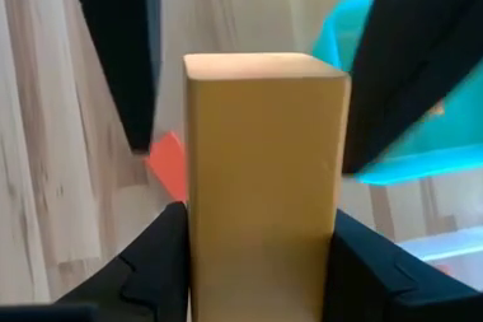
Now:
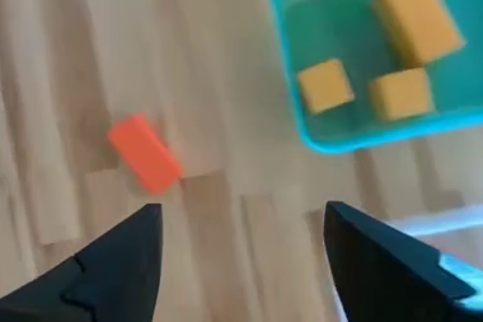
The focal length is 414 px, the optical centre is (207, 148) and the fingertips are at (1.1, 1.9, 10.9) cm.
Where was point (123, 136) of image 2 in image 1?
[155, 152]
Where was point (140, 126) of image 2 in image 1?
[174, 141]
